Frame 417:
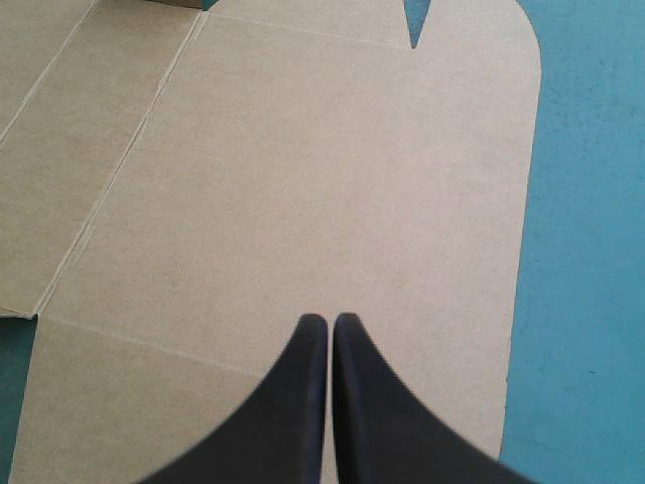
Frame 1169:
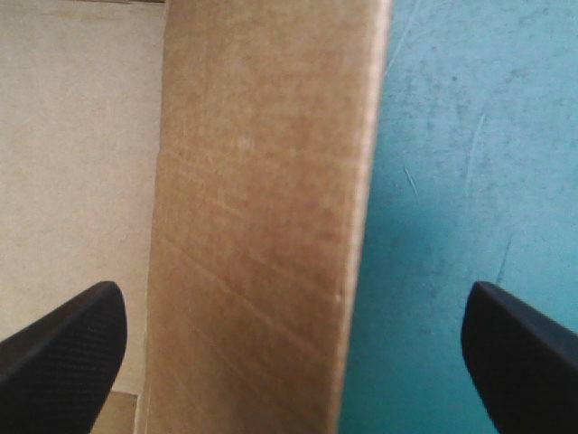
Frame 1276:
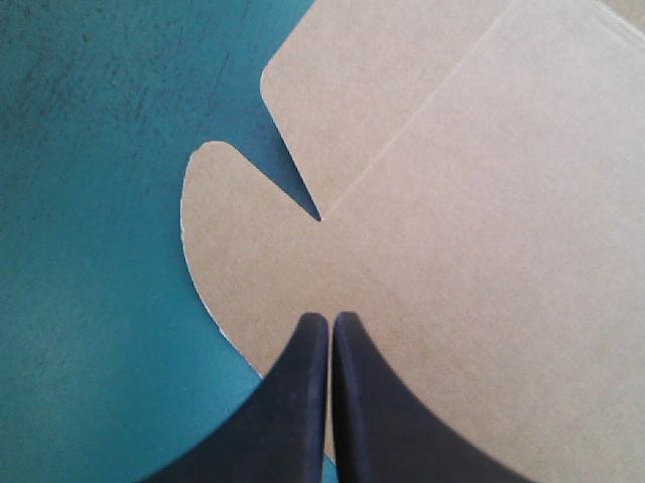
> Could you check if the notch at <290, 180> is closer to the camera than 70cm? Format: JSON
{"result": true}
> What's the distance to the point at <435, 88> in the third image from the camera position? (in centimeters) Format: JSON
{"result_cm": 28.7}
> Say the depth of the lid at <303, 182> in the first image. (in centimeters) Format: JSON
{"result_cm": 35.0}
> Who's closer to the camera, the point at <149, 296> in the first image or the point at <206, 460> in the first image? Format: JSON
{"result": "point at <206, 460> in the first image"}
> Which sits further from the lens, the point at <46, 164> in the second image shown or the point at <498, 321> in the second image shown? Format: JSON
{"result": "point at <46, 164> in the second image shown"}
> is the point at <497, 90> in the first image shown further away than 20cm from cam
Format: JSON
{"result": true}
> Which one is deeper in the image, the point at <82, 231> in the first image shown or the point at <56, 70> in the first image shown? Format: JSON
{"result": "point at <56, 70> in the first image shown"}
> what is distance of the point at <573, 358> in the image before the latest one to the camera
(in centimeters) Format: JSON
{"result_cm": 8.2}
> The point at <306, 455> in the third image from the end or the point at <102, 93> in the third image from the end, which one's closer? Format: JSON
{"result": "point at <306, 455> in the third image from the end"}
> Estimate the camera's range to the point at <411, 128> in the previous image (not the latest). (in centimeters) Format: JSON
{"result_cm": 18.4}
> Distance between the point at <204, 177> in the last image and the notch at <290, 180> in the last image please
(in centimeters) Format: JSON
{"result_cm": 6.0}
